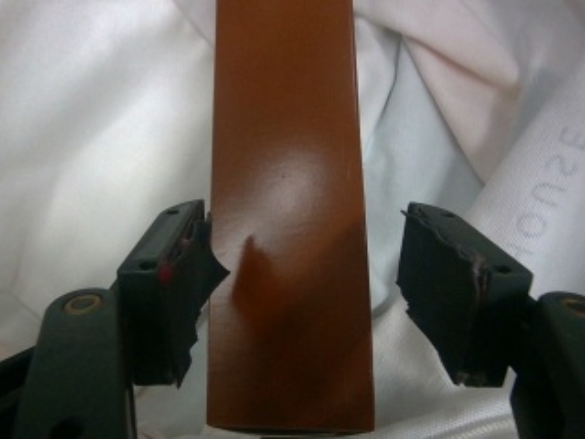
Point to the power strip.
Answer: no power strip visible
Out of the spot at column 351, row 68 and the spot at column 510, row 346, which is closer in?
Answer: spot at column 510, row 346
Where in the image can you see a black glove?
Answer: not in view
